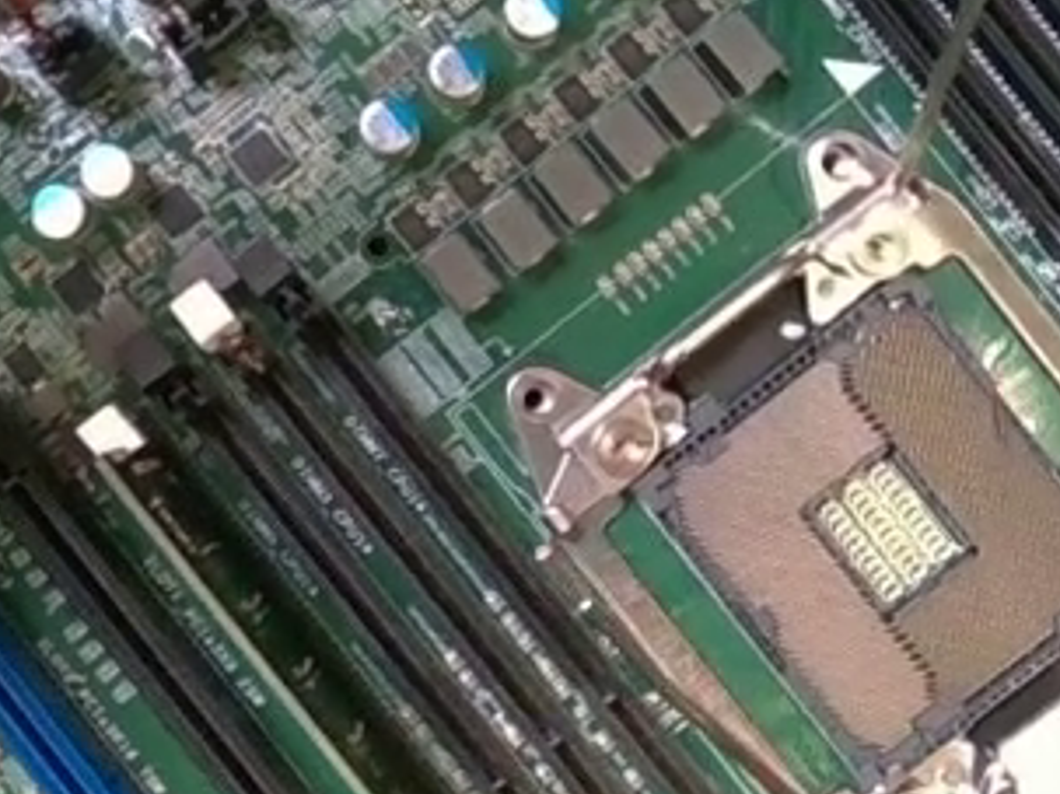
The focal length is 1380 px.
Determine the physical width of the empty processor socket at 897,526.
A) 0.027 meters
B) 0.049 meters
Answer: B)
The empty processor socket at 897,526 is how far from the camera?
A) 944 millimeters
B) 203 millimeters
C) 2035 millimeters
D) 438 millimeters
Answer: B)
